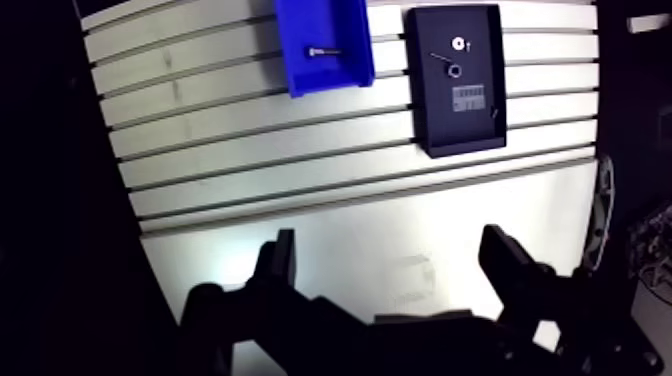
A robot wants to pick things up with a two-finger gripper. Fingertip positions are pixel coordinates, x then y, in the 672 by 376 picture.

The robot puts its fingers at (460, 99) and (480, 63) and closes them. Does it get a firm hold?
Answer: No

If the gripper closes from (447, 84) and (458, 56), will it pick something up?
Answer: Yes

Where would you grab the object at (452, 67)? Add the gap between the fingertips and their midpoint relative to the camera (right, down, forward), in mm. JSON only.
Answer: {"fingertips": [[439, 80], [455, 54]], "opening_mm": 45, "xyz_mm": [174, -173, 492]}

